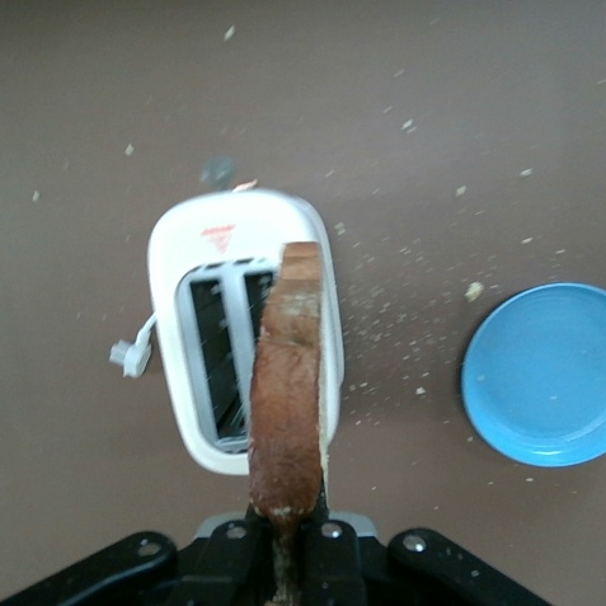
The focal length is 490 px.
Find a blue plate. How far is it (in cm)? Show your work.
Pixel: (560, 367)
Edges: (560, 283), (560, 465)
Size in the image = 465 − 283 = 182 px
Physical size ≈ 19.5 cm
Depth = focal length × physical size / size in the image = 490 × 19.5 / 182 = 52.5 cm
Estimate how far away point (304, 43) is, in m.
0.49
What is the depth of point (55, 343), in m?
0.54
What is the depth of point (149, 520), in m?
0.57
